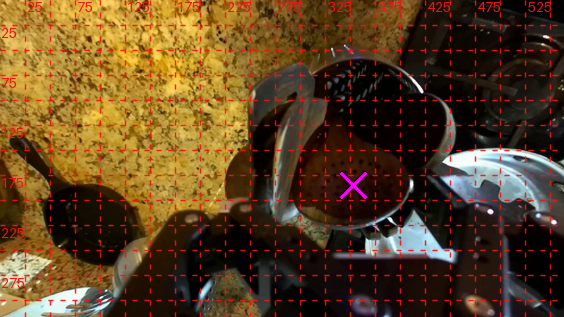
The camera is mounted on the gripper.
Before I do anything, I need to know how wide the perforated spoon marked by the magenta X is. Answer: It measures about 73 millimeters.
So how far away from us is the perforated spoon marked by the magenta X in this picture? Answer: Close to 233 millimeters.
